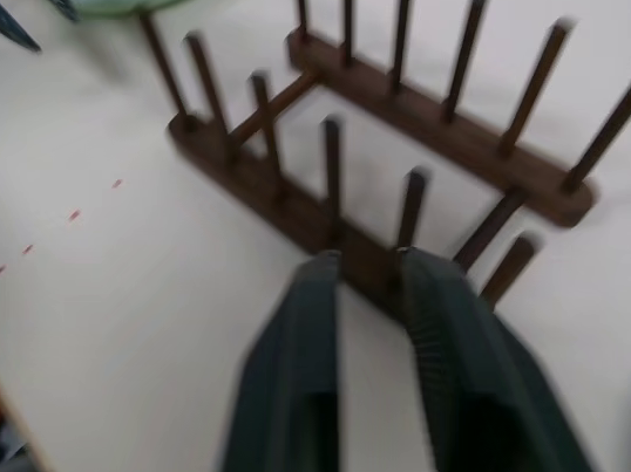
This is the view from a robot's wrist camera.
(1) Estimate the true distance between point x=171, y=339 and point x=107, y=114.
Solution: ~15.7 cm
(2) Pick the nearer of point x=107, y=114 and point x=68, y=362.
Solution: Point x=68, y=362
(3) Please report the distance between the lens and point x=569, y=356.
Solution: ~19.9 cm
(4) What's the distance to point x=253, y=81 from the camera position?
Solution: ~18.9 cm
(5) how far is point x=253, y=81 from point x=298, y=177 in real life
Solution: ~7.4 cm
(6) What's the depth of point x=312, y=322 in this frame?
Solution: ~7.4 cm
(7) the camera and point x=171, y=339 less than 40 cm apart? Return a boolean.
Solution: True
